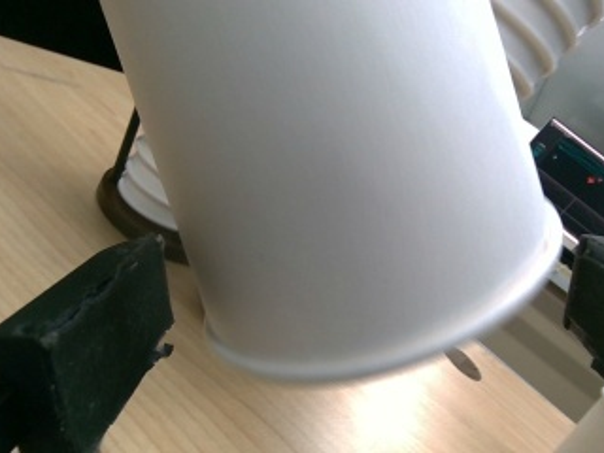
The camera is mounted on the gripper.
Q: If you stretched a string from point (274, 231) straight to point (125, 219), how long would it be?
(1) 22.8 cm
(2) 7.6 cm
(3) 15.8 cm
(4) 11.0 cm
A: 1
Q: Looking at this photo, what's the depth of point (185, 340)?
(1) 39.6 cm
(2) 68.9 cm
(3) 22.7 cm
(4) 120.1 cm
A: 3
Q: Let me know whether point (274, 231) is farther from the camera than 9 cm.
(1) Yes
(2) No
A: 2
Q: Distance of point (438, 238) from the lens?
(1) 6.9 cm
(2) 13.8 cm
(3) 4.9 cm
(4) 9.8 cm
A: 1
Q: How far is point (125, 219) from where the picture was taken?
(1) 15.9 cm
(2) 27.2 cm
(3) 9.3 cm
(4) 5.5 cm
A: 2
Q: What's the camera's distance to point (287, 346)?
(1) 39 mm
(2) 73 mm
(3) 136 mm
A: 2
